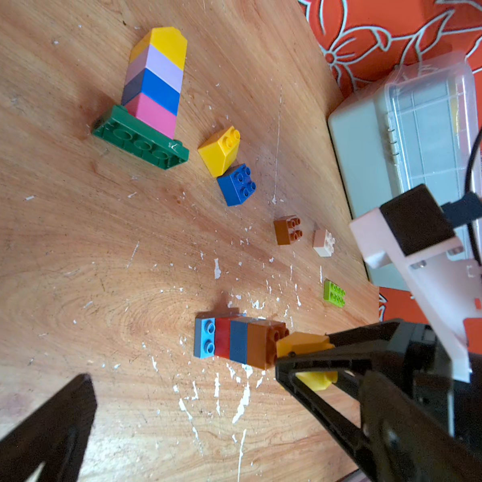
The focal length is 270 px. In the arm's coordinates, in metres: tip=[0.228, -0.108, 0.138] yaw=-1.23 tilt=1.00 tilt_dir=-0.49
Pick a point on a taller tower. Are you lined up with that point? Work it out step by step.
Taller tower: at (156, 84)
Where the gripper would land if it went straight down: (82, 334)
Gap right in the image ≈ 0.029 m
Gap up in the image ≈ 0.166 m
Image right, in the arm's axes = (cos(yaw), sin(yaw)) = (cos(-1.23), sin(-1.23)) = (0.334, -0.942)
Image up, in the arm's axes = (-sin(yaw), cos(yaw)) = (0.942, 0.334)
Move = gap right × image right + gap up × image up = 0.029 × (0.334, -0.942) + 0.166 × (0.942, 0.334) = (0.166, 0.028) m
Target = tip + move = (0.228, -0.108) + (0.166, 0.028) = (0.394, -0.080) m
Length of the move = √(0.166² + 0.028²) = 0.168 m
Lined up (within 0.02 m)? 0.168 ≥ 0.02, so no
